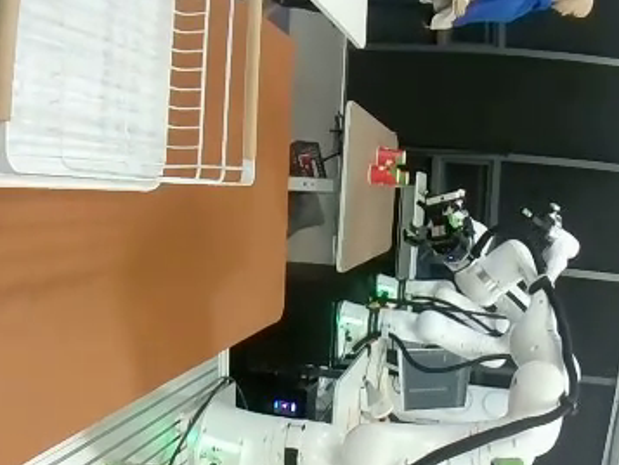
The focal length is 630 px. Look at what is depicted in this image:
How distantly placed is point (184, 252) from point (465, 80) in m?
4.376

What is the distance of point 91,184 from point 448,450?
0.706 meters

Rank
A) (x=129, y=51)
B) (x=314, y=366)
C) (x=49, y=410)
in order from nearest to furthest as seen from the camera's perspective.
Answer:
(x=49, y=410) → (x=129, y=51) → (x=314, y=366)

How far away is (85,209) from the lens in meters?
0.640

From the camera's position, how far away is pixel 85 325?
0.643m

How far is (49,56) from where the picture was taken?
1.838ft

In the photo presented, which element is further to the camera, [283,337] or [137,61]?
[283,337]

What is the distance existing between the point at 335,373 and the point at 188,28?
1.648m

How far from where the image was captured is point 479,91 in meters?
4.797

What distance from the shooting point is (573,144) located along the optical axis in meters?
4.620

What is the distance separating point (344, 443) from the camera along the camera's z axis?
1079mm

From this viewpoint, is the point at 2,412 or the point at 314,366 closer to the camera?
the point at 2,412

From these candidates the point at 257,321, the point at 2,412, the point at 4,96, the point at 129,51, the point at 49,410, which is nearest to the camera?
the point at 4,96

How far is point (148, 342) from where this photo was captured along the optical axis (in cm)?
78.2

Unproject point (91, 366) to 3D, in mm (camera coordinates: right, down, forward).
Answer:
(-242, 145, 653)

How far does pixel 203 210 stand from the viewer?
92.4 centimetres

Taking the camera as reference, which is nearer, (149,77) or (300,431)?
(149,77)

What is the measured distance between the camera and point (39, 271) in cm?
56.6

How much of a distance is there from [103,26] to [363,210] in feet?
6.028

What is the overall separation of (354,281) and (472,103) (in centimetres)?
291.2

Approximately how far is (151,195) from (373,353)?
1.988 meters

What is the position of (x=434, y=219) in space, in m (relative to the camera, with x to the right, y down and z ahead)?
(0.290, -0.033, 1.444)

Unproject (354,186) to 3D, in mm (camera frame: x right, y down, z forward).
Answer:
(163, -168, 2275)
